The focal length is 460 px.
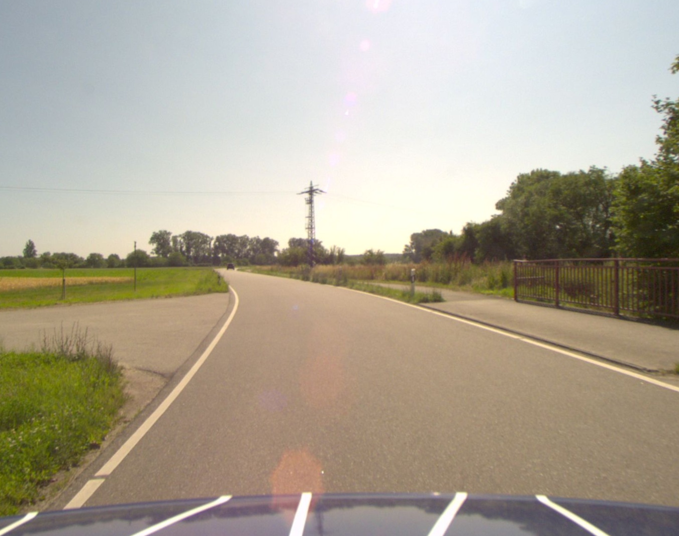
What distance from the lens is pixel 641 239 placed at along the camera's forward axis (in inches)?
422

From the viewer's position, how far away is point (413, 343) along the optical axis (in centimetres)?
863

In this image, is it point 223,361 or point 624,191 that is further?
point 624,191

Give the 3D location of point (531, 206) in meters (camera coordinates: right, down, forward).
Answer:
(24.03, -7.75, 59.87)

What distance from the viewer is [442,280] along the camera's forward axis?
23.4 metres

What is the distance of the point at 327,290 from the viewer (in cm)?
2418

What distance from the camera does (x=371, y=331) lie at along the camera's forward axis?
10205 mm

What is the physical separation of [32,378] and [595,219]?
7210 centimetres

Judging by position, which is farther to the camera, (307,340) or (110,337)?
(110,337)

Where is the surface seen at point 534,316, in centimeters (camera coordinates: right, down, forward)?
(476, 119, 1170)

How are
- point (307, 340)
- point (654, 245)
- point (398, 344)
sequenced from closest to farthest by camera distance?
point (398, 344), point (307, 340), point (654, 245)

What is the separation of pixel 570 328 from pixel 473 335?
1.98 metres

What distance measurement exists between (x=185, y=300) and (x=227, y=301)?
2.13 metres

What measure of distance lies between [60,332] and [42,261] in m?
15.9

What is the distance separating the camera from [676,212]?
9.75 m

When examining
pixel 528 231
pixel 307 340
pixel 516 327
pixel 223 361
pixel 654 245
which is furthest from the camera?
pixel 528 231

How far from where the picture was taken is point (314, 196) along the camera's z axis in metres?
69.9

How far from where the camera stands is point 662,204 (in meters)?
10.0

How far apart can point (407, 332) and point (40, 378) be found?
6744 millimetres

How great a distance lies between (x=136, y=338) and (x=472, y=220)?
72842 millimetres

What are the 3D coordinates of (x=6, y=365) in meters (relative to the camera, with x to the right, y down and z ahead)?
(-5.64, 1.65, 7.33)

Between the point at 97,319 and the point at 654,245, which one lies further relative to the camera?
the point at 97,319

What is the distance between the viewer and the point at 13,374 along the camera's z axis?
6768mm
